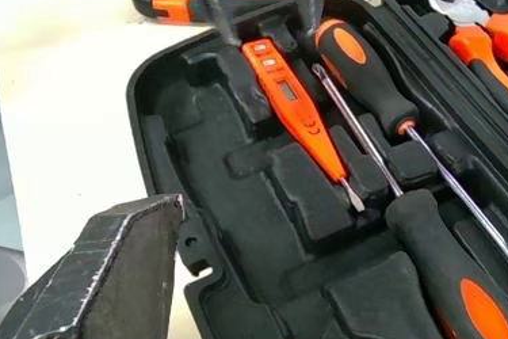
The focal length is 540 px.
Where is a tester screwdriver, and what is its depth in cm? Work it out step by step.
Pixel: (293, 102)
Edge pixels: (290, 134), (321, 117)
Size in pixels = sqrt((321 - 290)**2 + (134 - 117)**2) = 35 px
Real size ~ 1.7 cm
Distance from the camera = focal length * real size / size in pixels = 540 * 1.7 / 35 = 26.2 cm
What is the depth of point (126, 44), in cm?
33.5
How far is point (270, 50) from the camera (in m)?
0.281
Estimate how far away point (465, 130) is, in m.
0.240
